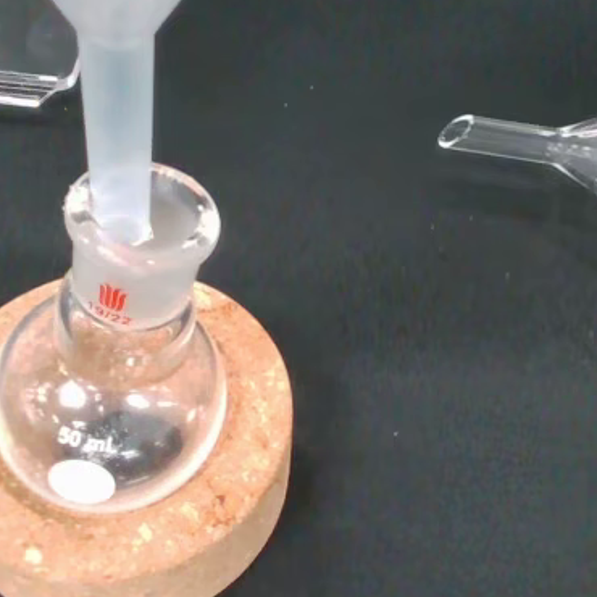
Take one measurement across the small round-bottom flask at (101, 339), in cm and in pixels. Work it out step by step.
Physical size ~ 4.1 cm
Edges: (6, 343), (207, 336)
Size in the image = sqrt((207 - 6)**2 + (343 - 336)**2) = 201 px
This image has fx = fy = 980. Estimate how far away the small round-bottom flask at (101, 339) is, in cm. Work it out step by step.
Distance = focal length * physical size / size in the image = 980 * 4.1 / 201 = 20.0 cm
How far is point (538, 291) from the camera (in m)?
0.287
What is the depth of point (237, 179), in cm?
30.6
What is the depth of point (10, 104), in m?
0.317
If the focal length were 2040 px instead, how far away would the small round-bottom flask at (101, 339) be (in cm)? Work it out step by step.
Distance = focal length * physical size / size in the image = 2040 * 4.1 / 201 = 41.6 cm
